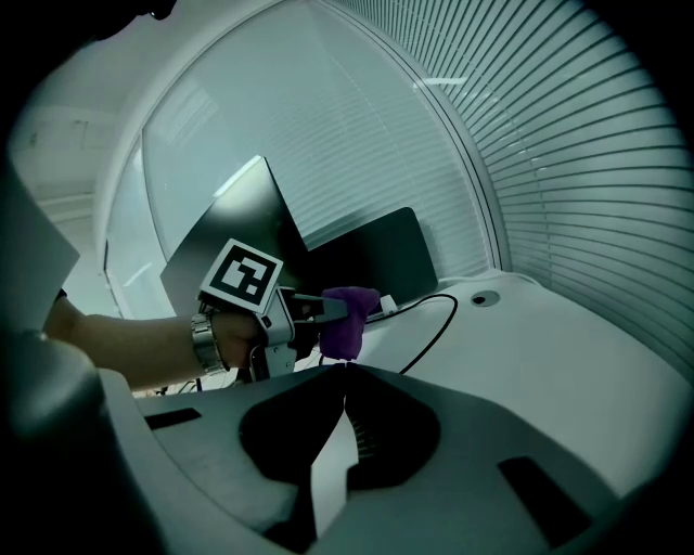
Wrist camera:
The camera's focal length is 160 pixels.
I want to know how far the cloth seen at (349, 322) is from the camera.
Approx. 9.5 inches
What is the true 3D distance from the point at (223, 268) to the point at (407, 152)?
Approx. 20.1 inches
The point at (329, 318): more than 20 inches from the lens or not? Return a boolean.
False
